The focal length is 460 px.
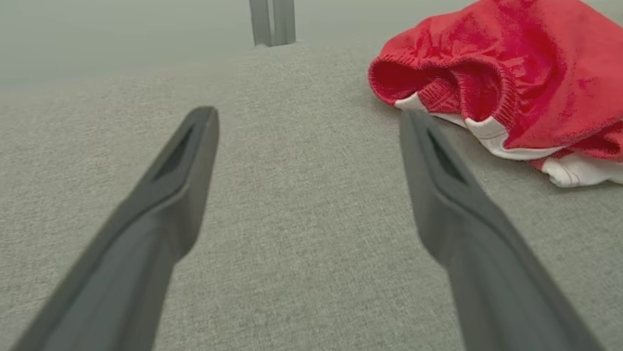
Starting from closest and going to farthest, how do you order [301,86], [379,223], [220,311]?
[220,311]
[379,223]
[301,86]

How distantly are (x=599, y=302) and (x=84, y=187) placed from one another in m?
0.30

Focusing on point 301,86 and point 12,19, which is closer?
point 301,86

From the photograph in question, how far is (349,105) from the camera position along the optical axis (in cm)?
36.6

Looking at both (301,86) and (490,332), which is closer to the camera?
(490,332)

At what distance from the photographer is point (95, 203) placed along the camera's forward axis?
0.29m

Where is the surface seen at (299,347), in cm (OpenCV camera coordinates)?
(-0.6, 7.8, 22.2)

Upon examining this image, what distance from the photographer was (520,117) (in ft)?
0.94

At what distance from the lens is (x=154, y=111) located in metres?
0.37

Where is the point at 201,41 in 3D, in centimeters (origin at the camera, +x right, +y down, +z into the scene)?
(-19.8, -24.1, 78.0)

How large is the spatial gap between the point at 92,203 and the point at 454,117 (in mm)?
254

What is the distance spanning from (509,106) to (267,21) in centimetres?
60.1

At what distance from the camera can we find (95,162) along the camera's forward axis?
320mm

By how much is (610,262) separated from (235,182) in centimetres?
21.7

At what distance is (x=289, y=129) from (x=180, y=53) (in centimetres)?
52.0

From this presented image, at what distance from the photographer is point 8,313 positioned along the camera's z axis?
0.23 metres

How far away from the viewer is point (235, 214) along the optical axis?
0.913 ft

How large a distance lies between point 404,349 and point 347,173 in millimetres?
116

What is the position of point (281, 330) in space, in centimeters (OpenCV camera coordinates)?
(-1.4, 7.2, 22.7)

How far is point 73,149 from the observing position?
33.5 cm

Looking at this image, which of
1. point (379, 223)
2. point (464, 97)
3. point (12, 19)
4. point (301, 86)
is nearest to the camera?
point (379, 223)

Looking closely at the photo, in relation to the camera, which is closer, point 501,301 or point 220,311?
point 501,301

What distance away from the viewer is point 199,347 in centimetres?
22.1
